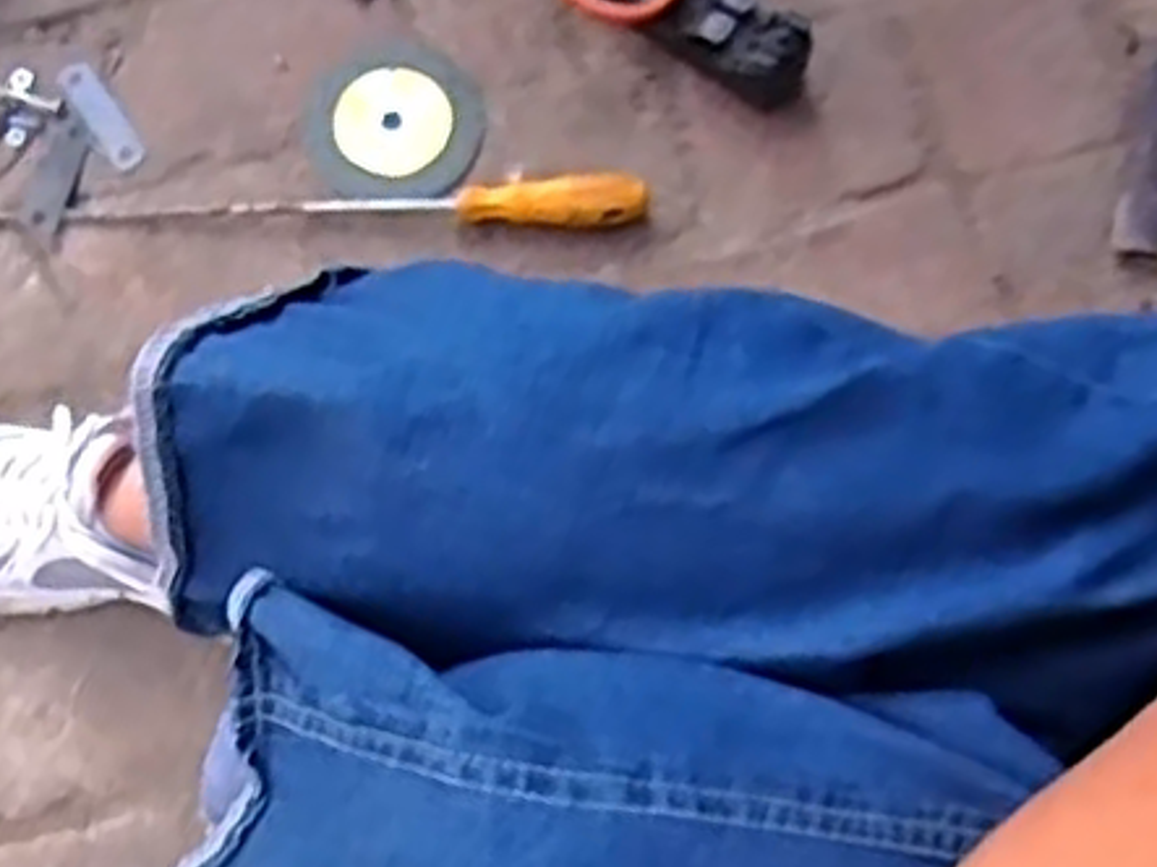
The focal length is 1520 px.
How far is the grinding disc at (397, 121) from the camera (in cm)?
89.3
